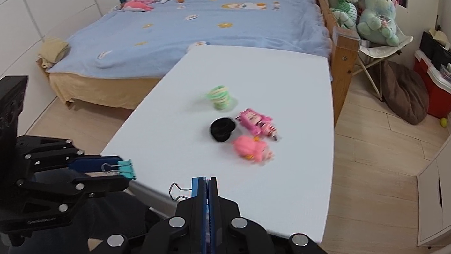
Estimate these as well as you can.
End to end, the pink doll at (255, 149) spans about 0.053 m.
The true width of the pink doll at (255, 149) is 0.030 m.
